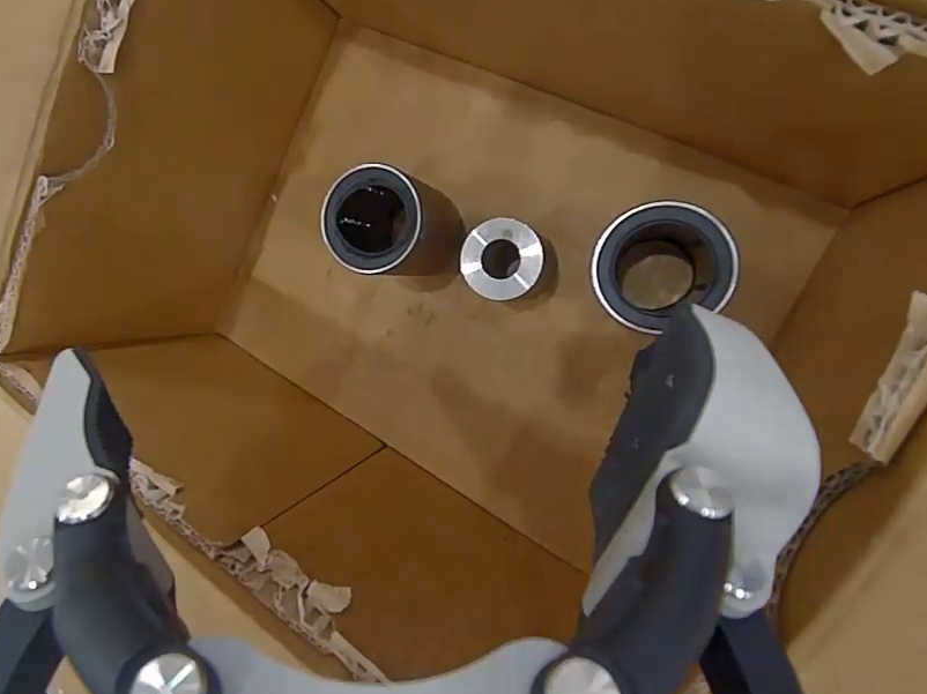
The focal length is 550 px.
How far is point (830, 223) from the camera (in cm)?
23.8
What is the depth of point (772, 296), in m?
0.25
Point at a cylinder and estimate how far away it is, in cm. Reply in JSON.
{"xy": [384, 219], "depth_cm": 27.8}
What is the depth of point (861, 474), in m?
0.13
